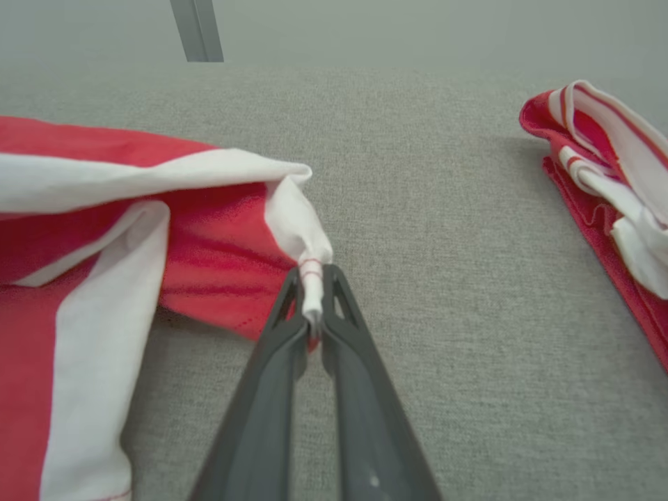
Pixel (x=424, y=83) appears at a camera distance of 29.7 centimetres.
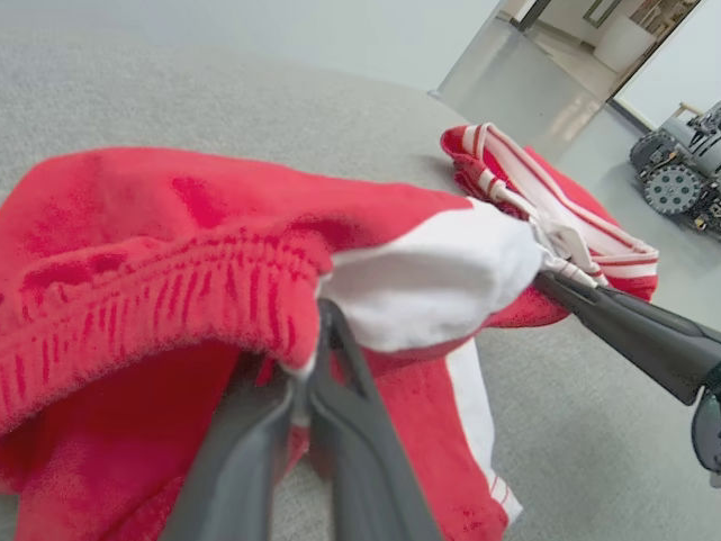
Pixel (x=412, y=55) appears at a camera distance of 100.7 centimetres.
